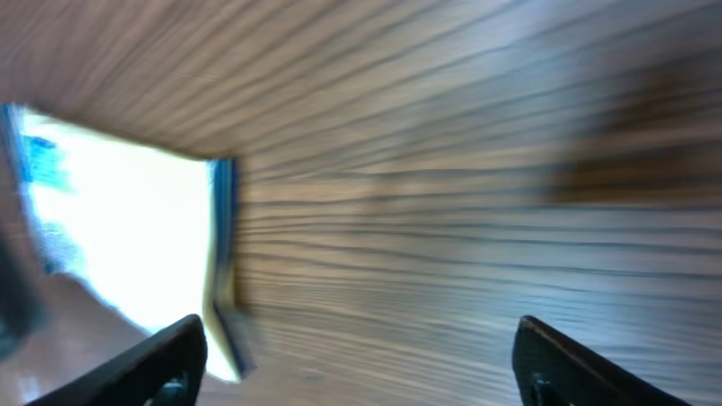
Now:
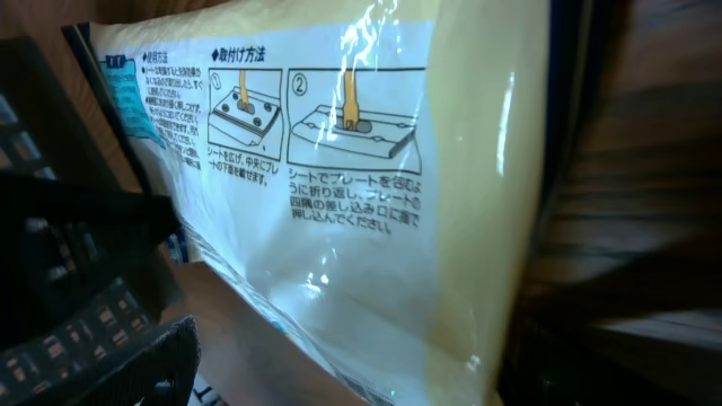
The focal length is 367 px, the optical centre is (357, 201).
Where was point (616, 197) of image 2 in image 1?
[254, 235]
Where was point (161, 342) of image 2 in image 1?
on the gripper
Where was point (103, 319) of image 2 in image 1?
out of view
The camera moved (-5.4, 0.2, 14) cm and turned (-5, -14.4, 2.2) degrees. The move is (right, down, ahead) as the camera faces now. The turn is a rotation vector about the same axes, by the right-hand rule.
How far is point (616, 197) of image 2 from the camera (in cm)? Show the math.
Same point in image 1: (254, 235)
Lens distortion: small
Without the rotation = (254, 235) rotated by (5, 14.4, -2.2) degrees = (350, 204)
Shift in x = 350 - 616 = -266 px
Pixels from centre = 350 - 357 = -7 px
Depth = (focal length * move right - pixels from centre * move ahead) / shift = (367 * (-5.4) - (-7) * 14) / (-266) = (-1981.8 - (-98)) / (-266) = -1883.8 / (-266) = 7.1 cm
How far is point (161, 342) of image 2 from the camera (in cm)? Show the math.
Same point in image 1: it moves with the camera, so can't triangulate
Depth by eye ≈ 7.8 cm
